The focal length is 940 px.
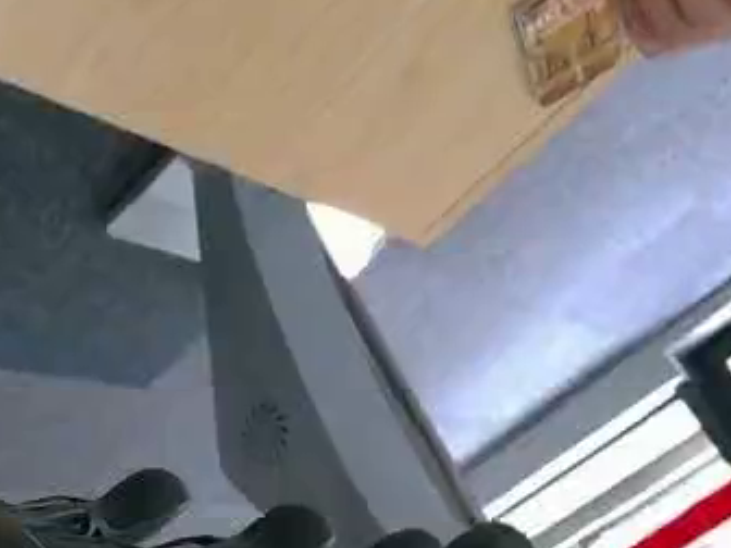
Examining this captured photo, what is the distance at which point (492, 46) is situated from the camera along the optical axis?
0.519 metres

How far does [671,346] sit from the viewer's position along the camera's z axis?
10.978 feet

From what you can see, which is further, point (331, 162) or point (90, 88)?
point (331, 162)

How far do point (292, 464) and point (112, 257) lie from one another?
637 mm

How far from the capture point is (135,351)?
2.004 meters

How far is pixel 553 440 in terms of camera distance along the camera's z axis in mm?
3469

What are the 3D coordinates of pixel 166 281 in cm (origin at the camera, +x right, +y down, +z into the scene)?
(-40.1, 1.6, 185.9)

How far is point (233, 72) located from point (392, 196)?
16.7cm

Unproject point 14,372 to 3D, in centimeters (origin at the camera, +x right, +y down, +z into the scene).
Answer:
(-72.4, 20.3, 187.4)

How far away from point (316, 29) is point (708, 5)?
20.7 cm

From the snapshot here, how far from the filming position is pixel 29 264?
1.647 m

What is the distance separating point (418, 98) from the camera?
1.722 feet

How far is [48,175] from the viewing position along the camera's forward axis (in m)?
1.502

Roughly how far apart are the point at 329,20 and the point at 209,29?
6.1 centimetres

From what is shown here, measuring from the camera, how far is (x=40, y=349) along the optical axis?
72.99 inches

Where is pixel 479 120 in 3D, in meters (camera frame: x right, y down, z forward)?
(0.066, -0.090, 0.566)

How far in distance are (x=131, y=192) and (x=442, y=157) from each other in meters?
1.096

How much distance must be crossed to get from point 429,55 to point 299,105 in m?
0.075

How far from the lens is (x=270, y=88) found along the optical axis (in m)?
0.467
